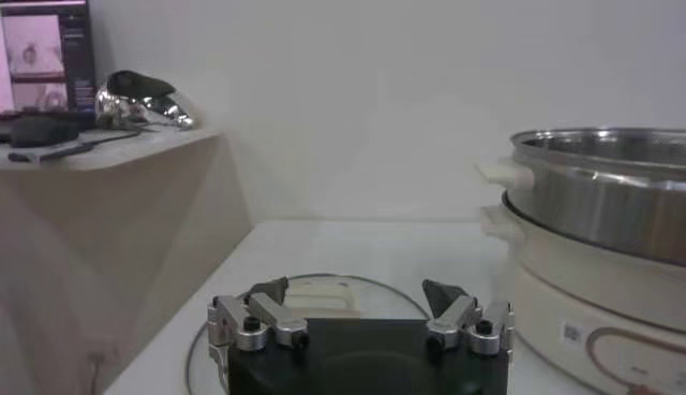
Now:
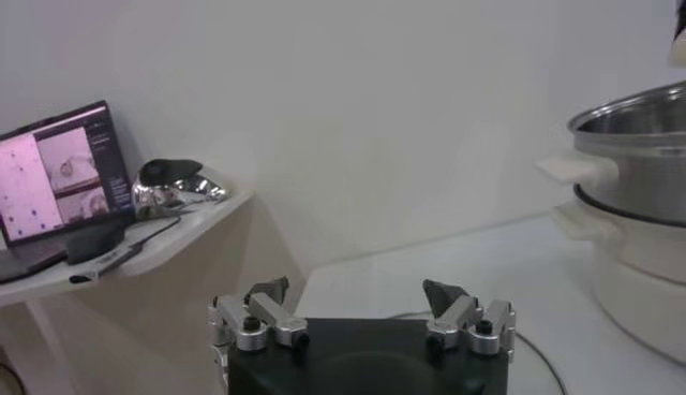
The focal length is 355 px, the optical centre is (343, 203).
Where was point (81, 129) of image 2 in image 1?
[55, 17]
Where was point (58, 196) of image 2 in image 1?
[15, 81]
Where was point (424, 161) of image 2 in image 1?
[389, 144]
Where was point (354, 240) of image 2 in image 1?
[306, 202]
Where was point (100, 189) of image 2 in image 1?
[62, 85]
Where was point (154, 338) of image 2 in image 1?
[88, 250]
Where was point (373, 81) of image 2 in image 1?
[361, 54]
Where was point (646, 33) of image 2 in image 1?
[610, 82]
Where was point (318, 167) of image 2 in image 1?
[289, 124]
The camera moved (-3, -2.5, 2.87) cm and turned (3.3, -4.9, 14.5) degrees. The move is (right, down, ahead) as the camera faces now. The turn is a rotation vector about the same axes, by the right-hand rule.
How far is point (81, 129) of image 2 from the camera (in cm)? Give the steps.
Same point in image 1: (55, 17)
Lens distortion: small
With the camera's turn undone = (55, 17) rotated by (-3.3, 4.9, -14.5) degrees = (76, 120)
Shift in y = 120 - 129 = -9 px, too small to triangulate
Depth ~ 74.4 cm
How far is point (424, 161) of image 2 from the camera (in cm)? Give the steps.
Same point in image 1: (389, 144)
Lens distortion: small
With the camera's turn undone = (389, 144) rotated by (-3.3, 4.9, -14.5) degrees = (406, 151)
Shift in x = 406 - 424 = -18 px
Pixels from centre = 406 - 343 = 63 px
Depth = (focal length * move right - pixels from centre * move ahead) / shift = (355 * (-3) - 63 * 2.87) / (-18) = (-1065 - 180.81) / (-18) = -1245.81 / (-18) = 69.2 cm
